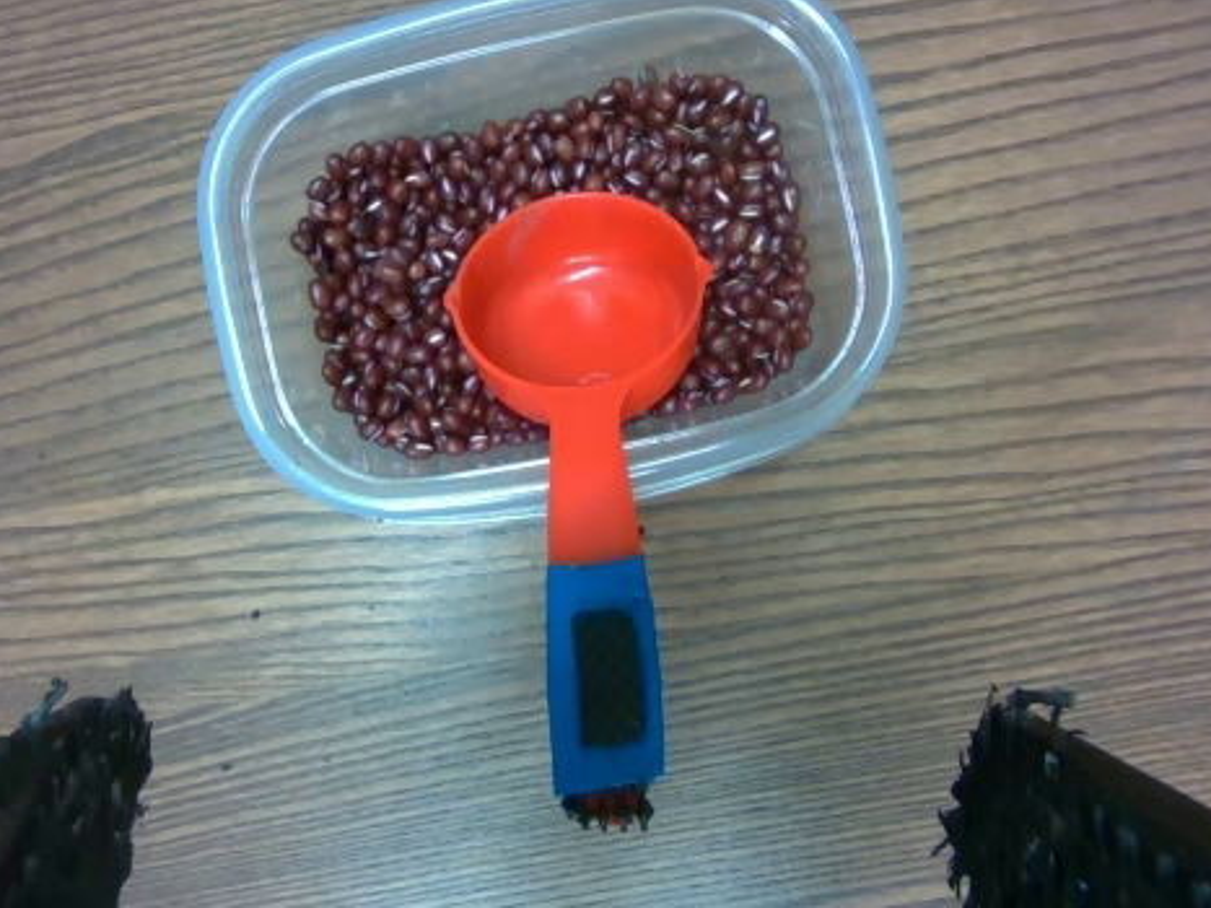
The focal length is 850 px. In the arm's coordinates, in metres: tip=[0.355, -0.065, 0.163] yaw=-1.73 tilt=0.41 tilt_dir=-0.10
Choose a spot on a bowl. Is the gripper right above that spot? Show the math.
Bowl: pixel (470, 60)
Where the gripper would land: (575, 598)
Gap right in the picture ≈ -0.026 m
Gap up in the picture ≈ 0.123 m
Picture right, in the arm's axes = (cos(yaw), sin(yaw)) = (cos(-1.73), sin(-1.73)) = (-0.159, -0.987)
Picture up, in the arm's axes = (-sin(yaw), cos(yaw)) = (0.987, -0.159)
Move = gap right × picture right + gap up × picture up = -0.026 × (-0.159, -0.987) + 0.123 × (0.987, -0.159) = (0.126, 0.006) m
New position = tip + move = (0.355, -0.065) + (0.126, 0.006) = (0.481, -0.059) m
Length of the move = √(0.126² + 0.006²) = 0.126 m
Lined up (within 0.02 m)? 0.126 ≥ 0.02, so no
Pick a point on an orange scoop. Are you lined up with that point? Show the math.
Orange scoop: pixel (574, 299)
Where the gripper would land: (575, 598)
Gap right in the picture ≈ -0.001 m
Gap up in the picture ≈ 0.071 m
Picture right, in the arm's axes = (cos(yaw), sin(yaw)) = (cos(-1.73), sin(-1.73)) = (-0.159, -0.987)
Picture up, in the arm's axes = (-sin(yaw), cos(yaw)) = (0.987, -0.159)
Move = gap right × picture right + gap up × picture up = -0.001 × (-0.159, -0.987) + 0.071 × (0.987, -0.159) = (0.070, -0.010) m
New position = tip + move = (0.355, -0.065) + (0.070, -0.010) = (0.425, -0.075) m
Length of the move = √(0.070² + (-0.010)²) = 0.071 m
Lined up (within 0.02 m)? 0.071 ≥ 0.02, so no
